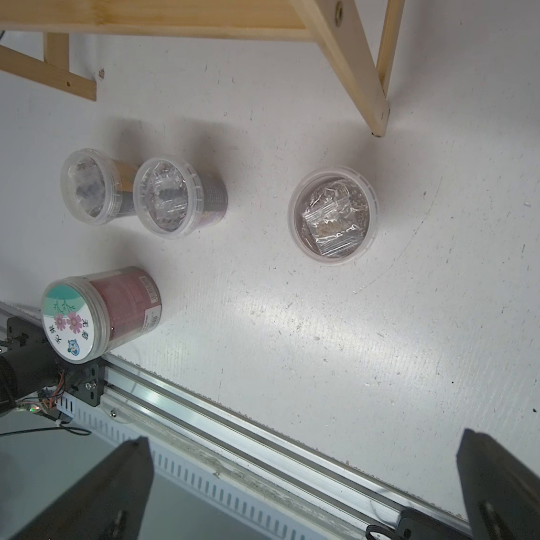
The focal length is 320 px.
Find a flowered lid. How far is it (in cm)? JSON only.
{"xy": [66, 311], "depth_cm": 31.8}
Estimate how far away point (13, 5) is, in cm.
16.4
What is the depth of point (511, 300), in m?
0.256
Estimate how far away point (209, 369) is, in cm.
37.5
